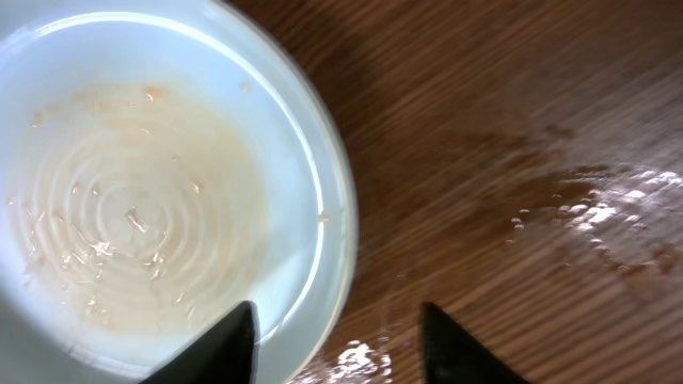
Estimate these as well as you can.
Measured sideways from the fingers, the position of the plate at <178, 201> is 7.4 cm to the left.
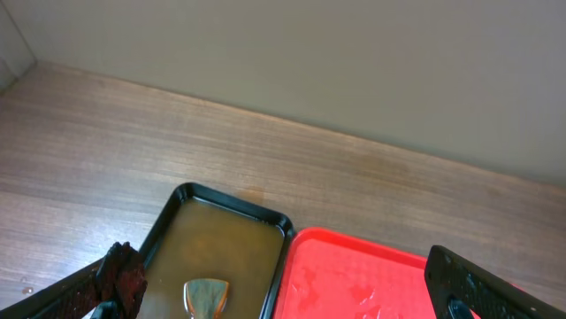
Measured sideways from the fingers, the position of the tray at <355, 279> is 10.8 cm to the right.
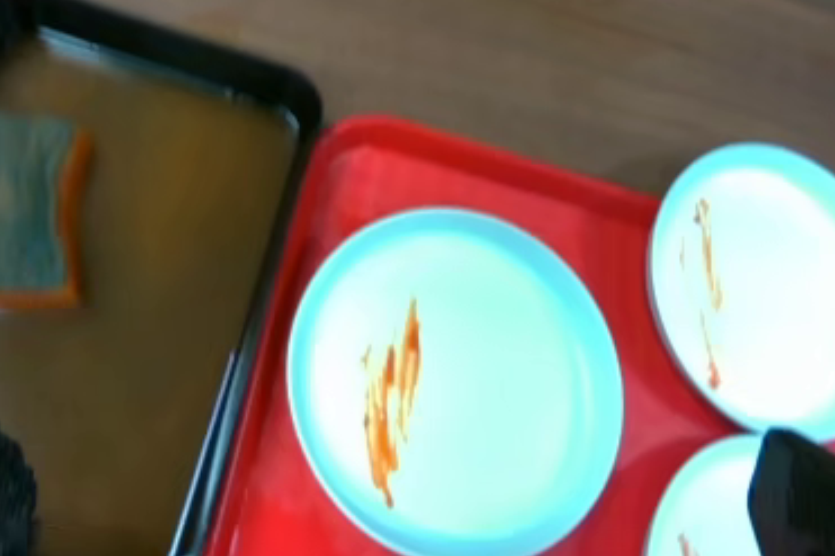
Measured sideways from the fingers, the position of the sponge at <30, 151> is 17.4 cm to the left.
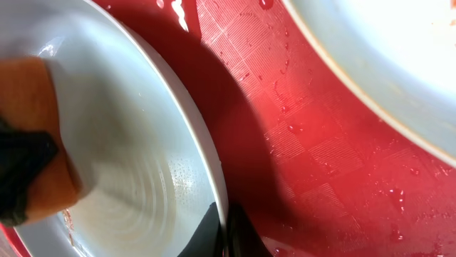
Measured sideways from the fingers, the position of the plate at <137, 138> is 4.3 cm to the left.
